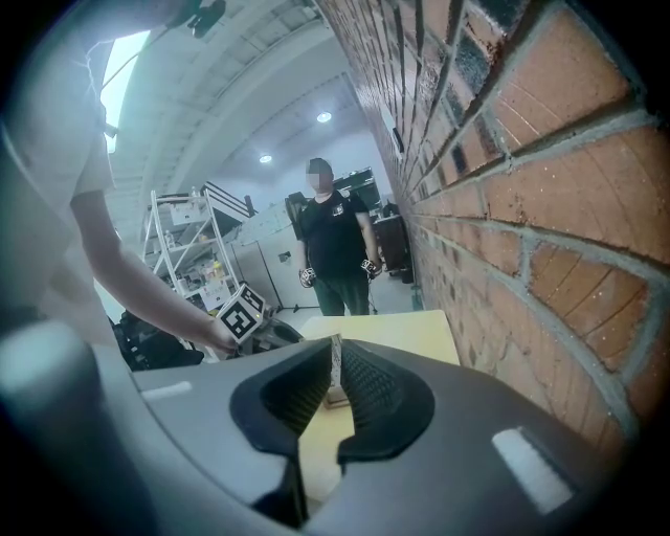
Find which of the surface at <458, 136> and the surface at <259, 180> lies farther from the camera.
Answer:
the surface at <259, 180>
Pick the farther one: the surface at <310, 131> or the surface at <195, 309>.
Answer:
the surface at <310, 131>
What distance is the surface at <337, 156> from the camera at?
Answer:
4.36m
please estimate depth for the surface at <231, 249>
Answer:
2.98m
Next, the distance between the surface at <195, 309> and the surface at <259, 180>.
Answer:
5.48m
